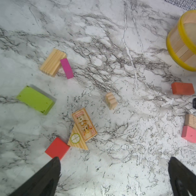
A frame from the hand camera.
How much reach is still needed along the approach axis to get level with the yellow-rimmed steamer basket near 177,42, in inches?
Approx. 11.5 inches.

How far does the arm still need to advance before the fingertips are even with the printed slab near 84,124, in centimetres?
Approx. 11.8 centimetres.

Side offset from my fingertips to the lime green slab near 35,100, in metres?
Left 0.152 metres.

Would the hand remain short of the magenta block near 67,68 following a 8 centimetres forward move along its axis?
Yes.

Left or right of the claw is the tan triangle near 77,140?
Left.

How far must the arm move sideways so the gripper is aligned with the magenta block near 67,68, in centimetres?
Left 9.6 centimetres.

